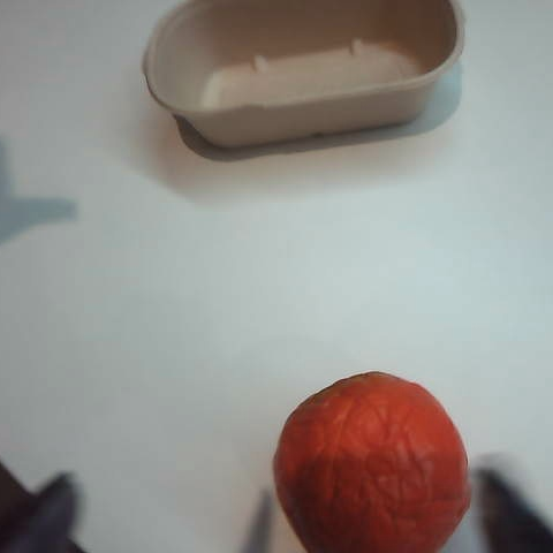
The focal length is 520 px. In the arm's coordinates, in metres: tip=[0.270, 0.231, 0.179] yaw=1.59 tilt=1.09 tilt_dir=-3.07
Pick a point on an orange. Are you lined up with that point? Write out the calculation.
Orange: at (372, 461)
Spot straight below the gripper: (331, 529)
Offset right in the image: about 0.013 m
Offset up in the image: about 0.020 m
Image right, in the arm's axes = (cos(yaw), sin(yaw)) = (cos(1.59), sin(1.59)) = (-0.019, 1.000)
Image up, in the arm's axes = (-sin(yaw), cos(yaw)) = (-1.000, -0.019)
Move = offset right * image right + offset up * image up = 0.013 * (-0.019, 1.000) + 0.020 * (-1.000, -0.019) = (-0.020, 0.013) m
New position = tip + move = (0.270, 0.231) + (-0.020, 0.013) = (0.250, 0.244) m
Length of the move = sqrt((-0.020)^2 + 0.013^2) = 0.024 m
Lined up (within 0.02 m)? 0.024 >= 0.02, so no
